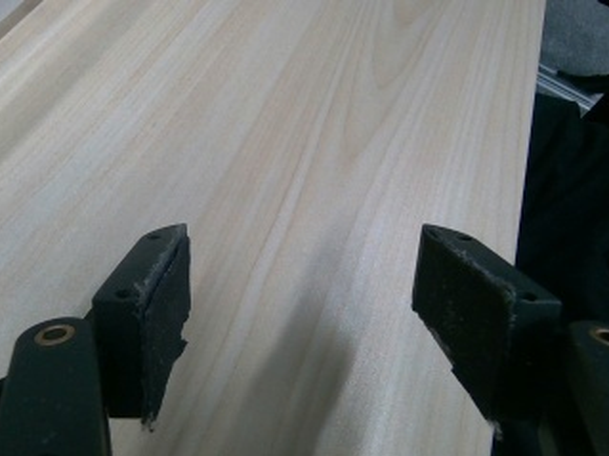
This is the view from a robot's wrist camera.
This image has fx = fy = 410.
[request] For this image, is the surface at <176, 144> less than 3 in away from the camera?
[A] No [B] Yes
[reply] A
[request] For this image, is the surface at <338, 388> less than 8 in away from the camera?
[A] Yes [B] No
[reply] A
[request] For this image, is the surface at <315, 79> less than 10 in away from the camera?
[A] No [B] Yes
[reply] B
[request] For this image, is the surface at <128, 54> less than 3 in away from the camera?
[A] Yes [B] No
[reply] B
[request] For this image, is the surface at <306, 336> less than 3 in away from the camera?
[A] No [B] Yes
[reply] A
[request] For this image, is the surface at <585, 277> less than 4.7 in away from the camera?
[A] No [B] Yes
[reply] A
